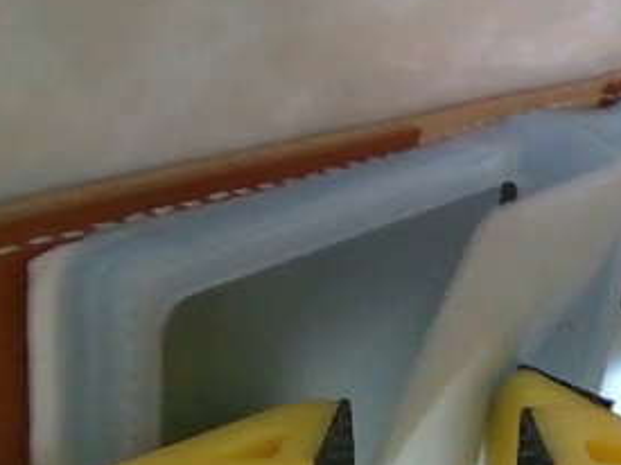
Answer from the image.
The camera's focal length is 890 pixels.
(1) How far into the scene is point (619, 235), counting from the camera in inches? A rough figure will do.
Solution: Roughly 5 inches from the viewpoint.
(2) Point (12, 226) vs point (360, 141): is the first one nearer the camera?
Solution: yes
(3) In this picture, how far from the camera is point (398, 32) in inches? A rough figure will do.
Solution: Looks like 4 inches.
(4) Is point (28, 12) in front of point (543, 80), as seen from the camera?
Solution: yes
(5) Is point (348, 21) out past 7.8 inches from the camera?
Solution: no
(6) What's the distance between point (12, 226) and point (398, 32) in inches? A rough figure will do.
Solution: That's roughly 2 inches.
